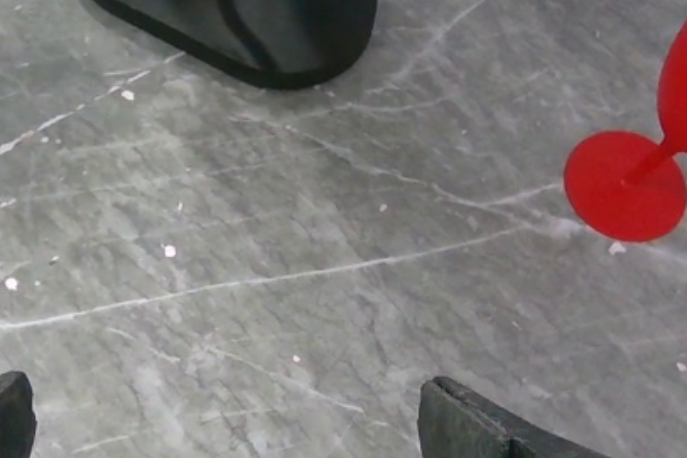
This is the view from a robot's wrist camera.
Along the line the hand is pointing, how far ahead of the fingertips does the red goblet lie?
230 millimetres

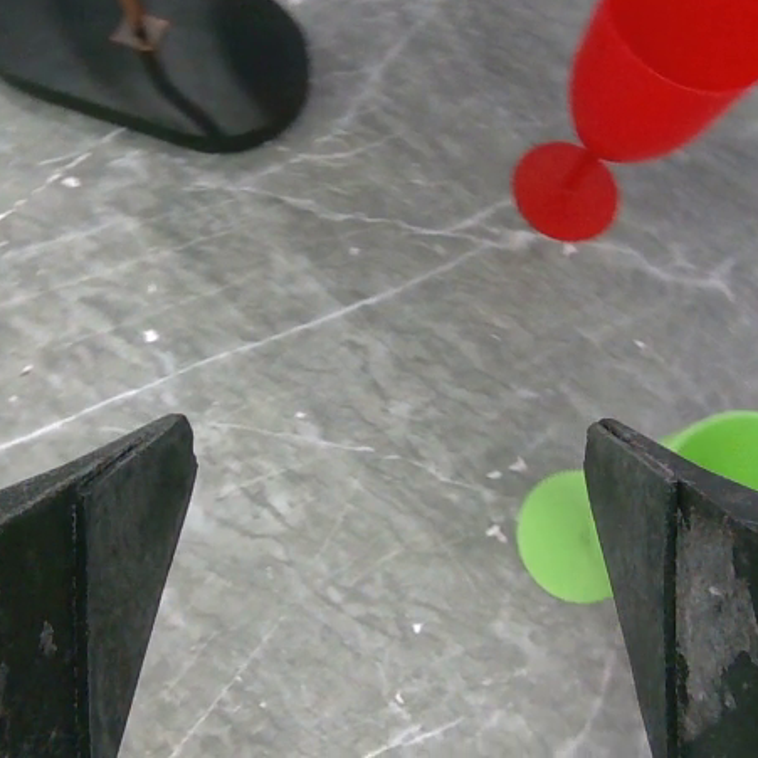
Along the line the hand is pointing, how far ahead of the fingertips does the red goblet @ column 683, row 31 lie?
254 millimetres

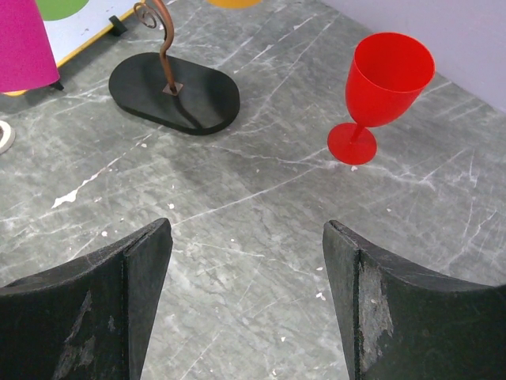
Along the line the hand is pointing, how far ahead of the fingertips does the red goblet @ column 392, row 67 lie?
257 millimetres

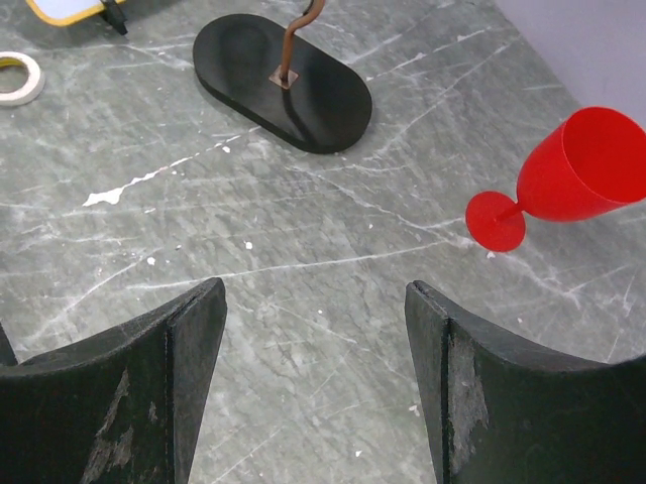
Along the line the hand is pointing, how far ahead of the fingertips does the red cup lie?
175 millimetres

